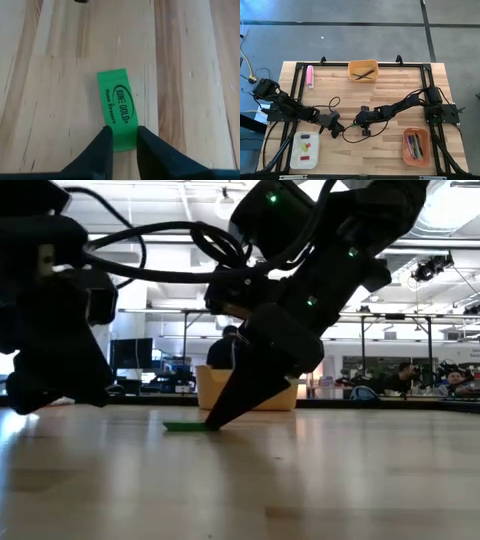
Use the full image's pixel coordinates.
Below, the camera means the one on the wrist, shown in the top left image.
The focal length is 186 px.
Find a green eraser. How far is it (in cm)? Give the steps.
Position in the image: (118, 108)
Edge pixels: (109, 70), (128, 149)
Apparent size = sqrt((128 - 109)**2 + (149 - 70)**2) = 81 px
Real size ~ 4.6 cm
Distance = focal length * real size / apparent size = 186 * 4.6 / 81 = 10.6 cm
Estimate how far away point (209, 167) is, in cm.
9.8
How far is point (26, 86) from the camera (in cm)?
11.1
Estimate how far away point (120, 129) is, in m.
0.100
